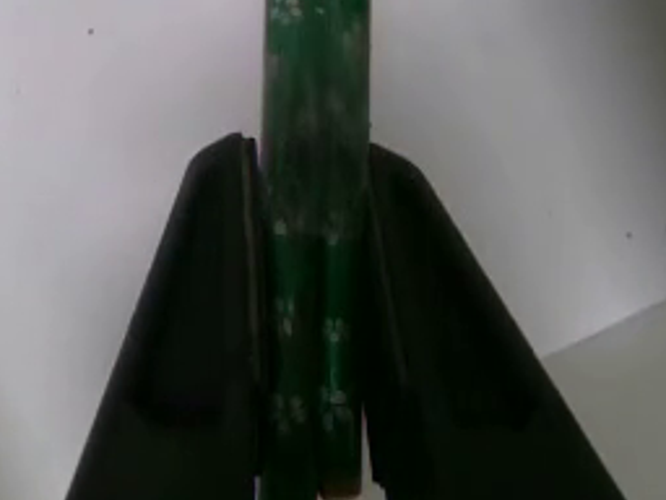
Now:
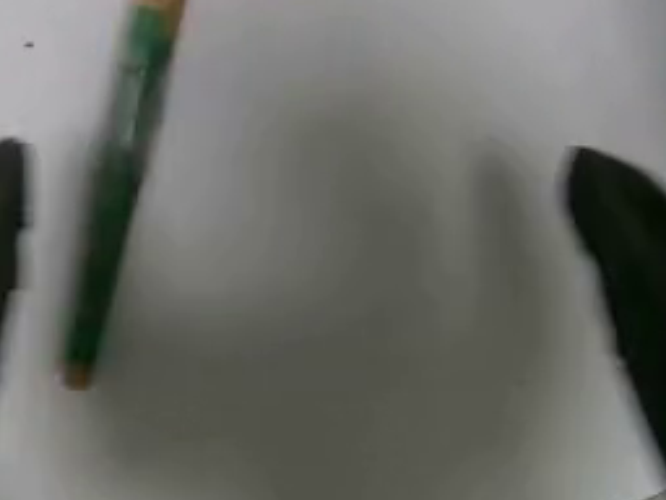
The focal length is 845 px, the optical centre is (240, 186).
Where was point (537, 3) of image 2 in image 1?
out of view
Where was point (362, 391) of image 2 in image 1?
hidden
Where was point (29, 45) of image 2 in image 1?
out of view
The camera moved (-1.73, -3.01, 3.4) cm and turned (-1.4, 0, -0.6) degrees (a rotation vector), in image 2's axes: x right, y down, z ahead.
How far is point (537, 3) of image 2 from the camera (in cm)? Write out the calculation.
In image 1: out of view, so can't triangulate
Depth by eye ≈ 18.8 cm
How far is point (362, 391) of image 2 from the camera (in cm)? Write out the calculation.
In image 1: hidden, so can't triangulate
Depth by eye ≈ 19.5 cm
